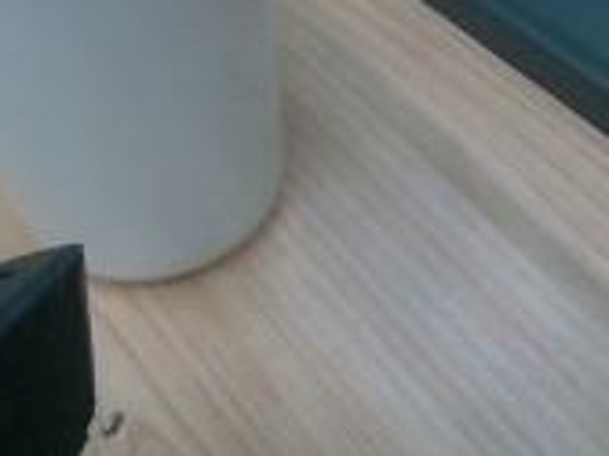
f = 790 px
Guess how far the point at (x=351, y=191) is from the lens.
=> Approx. 199mm
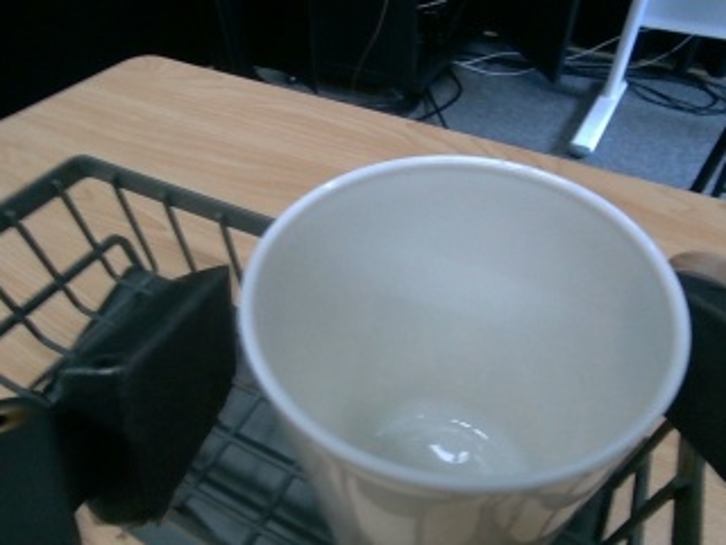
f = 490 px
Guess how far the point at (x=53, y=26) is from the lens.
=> Approx. 1087mm
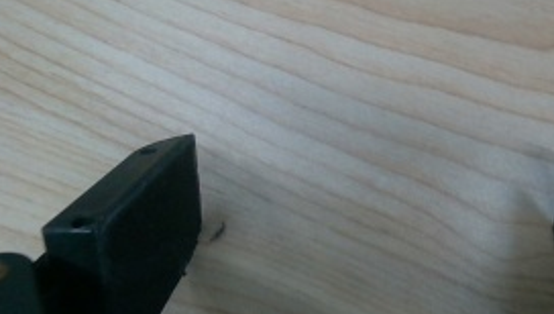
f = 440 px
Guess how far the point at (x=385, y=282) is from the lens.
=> Approx. 94mm
